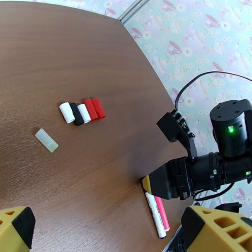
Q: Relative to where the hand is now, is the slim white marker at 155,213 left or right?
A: It's right for the slim white marker at 155,213.
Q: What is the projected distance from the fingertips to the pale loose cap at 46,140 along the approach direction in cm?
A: That'd be 14.8 cm.
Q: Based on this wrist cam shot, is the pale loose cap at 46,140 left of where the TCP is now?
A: yes
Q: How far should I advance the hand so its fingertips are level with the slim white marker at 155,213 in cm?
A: Roughly 14.1 cm ahead of the tips.
